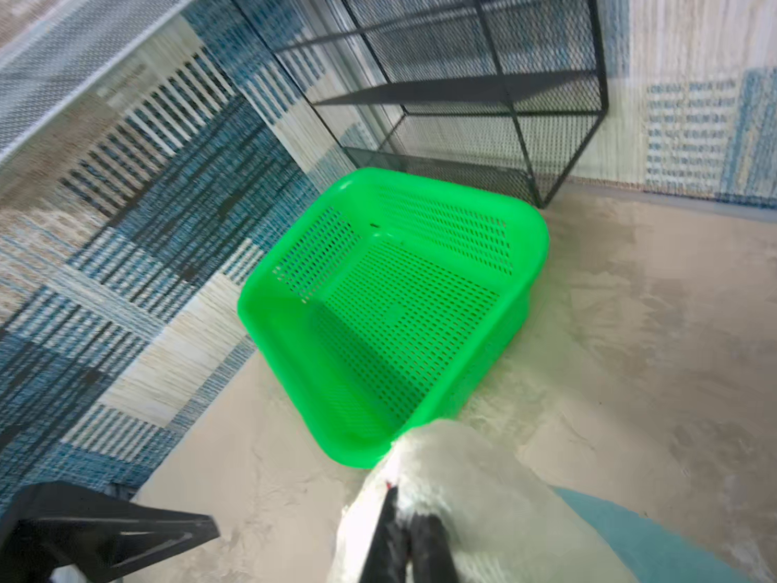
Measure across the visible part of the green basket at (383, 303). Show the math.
Physical span ≈ 26.3 cm
Edge pixels: (295, 406), (491, 193)
Span in pixels = √((491 - 295)² + (406 - 193)²) = 289 px
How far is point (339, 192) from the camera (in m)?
0.52
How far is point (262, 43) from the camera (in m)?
0.51
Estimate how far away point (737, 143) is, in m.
0.31
